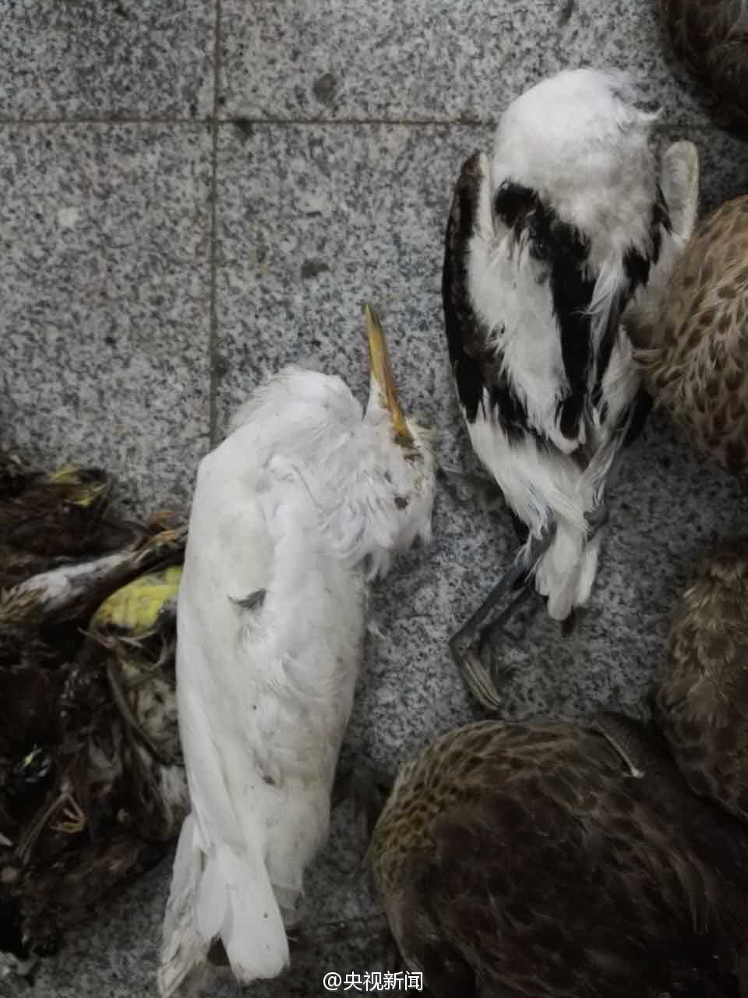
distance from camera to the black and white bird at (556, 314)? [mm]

about 708 millimeters

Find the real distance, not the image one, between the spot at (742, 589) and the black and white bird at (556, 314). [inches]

about 6.7 inches

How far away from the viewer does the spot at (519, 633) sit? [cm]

about 79.9 centimeters

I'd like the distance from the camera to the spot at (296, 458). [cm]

about 71.3 centimeters

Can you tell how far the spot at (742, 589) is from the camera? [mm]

about 708 millimeters

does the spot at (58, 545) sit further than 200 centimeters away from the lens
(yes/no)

no

